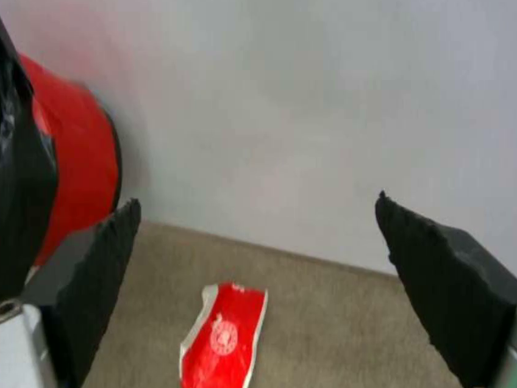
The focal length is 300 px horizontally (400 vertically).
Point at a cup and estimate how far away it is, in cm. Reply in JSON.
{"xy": [222, 344], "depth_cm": 42.2}
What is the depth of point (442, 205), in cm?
37.0
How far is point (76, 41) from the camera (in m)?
0.389
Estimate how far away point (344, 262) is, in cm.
48.0
